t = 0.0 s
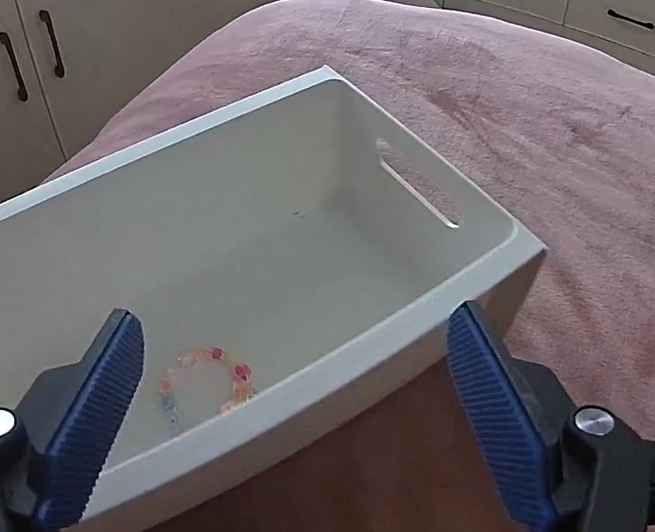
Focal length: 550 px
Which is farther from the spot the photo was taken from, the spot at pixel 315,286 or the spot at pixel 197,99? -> the spot at pixel 197,99
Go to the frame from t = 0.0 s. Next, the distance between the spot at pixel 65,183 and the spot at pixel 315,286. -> 0.17 m
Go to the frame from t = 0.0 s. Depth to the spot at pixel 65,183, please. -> 0.27 m
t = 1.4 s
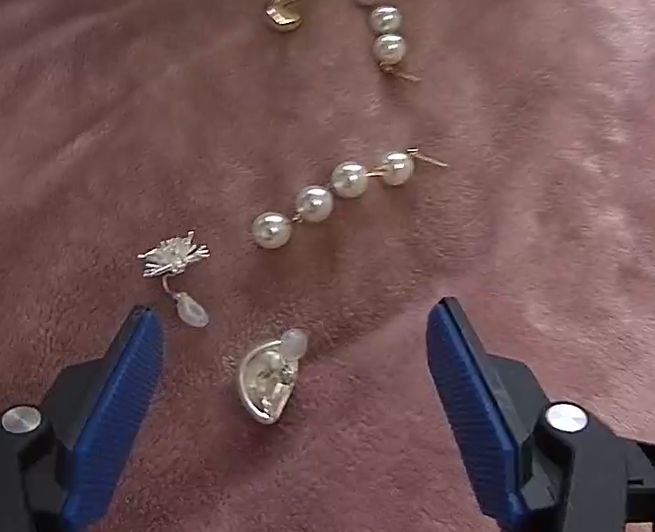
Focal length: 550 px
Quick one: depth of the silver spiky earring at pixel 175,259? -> 0.16 m
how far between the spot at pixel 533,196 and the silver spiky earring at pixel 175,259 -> 0.12 m
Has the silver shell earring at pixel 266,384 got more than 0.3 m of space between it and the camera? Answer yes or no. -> no
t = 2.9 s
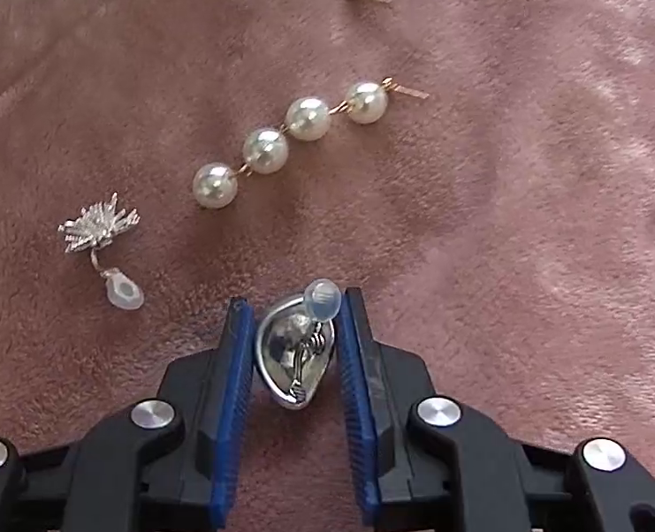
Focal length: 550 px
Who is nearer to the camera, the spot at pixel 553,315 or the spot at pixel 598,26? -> the spot at pixel 553,315
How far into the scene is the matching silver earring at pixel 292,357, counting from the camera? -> 0.11 m
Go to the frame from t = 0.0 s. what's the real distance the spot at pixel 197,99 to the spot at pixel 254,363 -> 0.27 m
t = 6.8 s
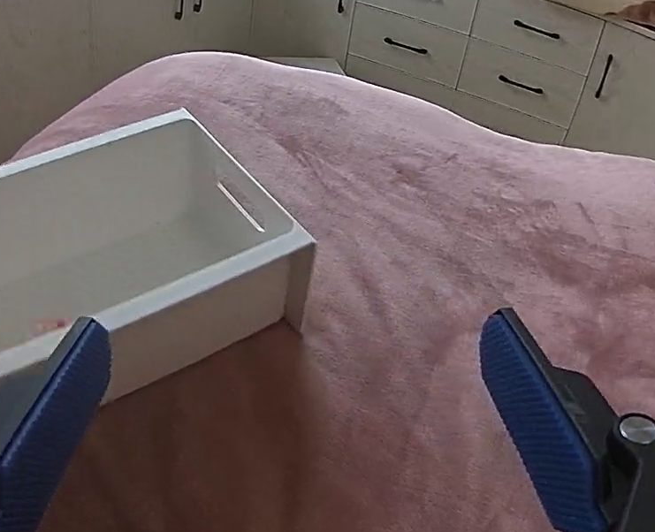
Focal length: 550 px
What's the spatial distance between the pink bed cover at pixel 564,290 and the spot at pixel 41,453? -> 0.45 m
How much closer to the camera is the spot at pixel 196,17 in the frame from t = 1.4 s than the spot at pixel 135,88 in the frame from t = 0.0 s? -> 0.83 m
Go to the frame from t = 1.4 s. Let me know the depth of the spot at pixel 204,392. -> 0.16 m
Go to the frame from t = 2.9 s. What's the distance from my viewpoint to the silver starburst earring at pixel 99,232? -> 0.13 m
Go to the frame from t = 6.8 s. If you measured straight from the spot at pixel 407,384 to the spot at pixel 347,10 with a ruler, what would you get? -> 1.38 m
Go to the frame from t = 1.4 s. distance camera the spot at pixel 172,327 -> 0.16 m
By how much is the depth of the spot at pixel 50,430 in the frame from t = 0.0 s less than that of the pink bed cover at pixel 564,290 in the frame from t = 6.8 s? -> 0.37 m
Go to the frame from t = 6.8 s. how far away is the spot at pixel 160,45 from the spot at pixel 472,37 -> 0.86 m
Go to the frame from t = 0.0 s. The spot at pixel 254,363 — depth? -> 0.32 m
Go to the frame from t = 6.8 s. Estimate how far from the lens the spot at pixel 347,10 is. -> 1.49 m
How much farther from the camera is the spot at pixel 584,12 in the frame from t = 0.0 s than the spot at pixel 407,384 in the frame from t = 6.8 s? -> 0.81 m
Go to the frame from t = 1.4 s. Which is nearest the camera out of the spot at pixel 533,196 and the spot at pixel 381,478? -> the spot at pixel 381,478
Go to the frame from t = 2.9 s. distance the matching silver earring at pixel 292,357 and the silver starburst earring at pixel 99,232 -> 0.06 m
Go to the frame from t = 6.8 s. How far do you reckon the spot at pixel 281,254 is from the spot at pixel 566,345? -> 0.25 m
